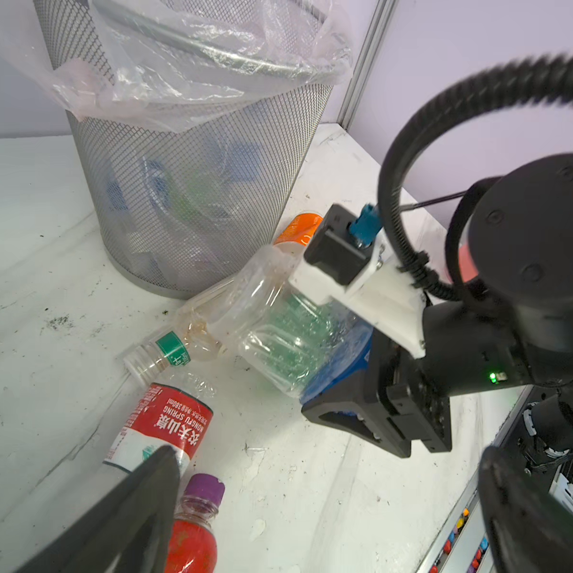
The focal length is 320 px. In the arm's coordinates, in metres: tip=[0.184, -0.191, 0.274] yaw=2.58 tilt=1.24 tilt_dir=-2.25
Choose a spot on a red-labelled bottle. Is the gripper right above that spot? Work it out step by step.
Red-labelled bottle: at (192, 544)
Spot straight below the gripper: (222, 560)
Gap right in the picture ≈ -0.028 m
Gap up in the picture ≈ 0.005 m
Picture right, in the arm's axes = (cos(yaw), sin(yaw)) = (cos(2.58), sin(2.58)) = (-0.846, 0.533)
Picture up, in the arm's axes = (-sin(yaw), cos(yaw)) = (-0.533, -0.846)
Move = gap right × picture right + gap up × picture up = -0.028 × (-0.846, 0.533) + 0.005 × (-0.533, -0.846) = (0.021, -0.019) m
New position = tip + move = (0.184, -0.191) + (0.021, -0.019) = (0.205, -0.210) m
Length of the move = √(0.021² + (-0.019)²) = 0.028 m
Lined up (within 0.02 m)? 0.028 ≥ 0.02, so no
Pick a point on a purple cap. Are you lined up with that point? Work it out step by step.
Purple cap: at (205, 486)
Spot straight below the gripper: (222, 560)
Gap right in the picture ≈ -0.027 m
Gap up in the picture ≈ 0.043 m
Picture right, in the arm's axes = (cos(yaw), sin(yaw)) = (cos(2.58), sin(2.58)) = (-0.846, 0.533)
Picture up, in the arm's axes = (-sin(yaw), cos(yaw)) = (-0.533, -0.846)
Move = gap right × picture right + gap up × picture up = -0.027 × (-0.846, 0.533) + 0.043 × (-0.533, -0.846) = (0.000, -0.051) m
New position = tip + move = (0.184, -0.191) + (0.000, -0.051) = (0.184, -0.242) m
Length of the move = √(0.000² + (-0.051)²) = 0.051 m
Lined up (within 0.02 m)? 0.051 ≥ 0.02, so no
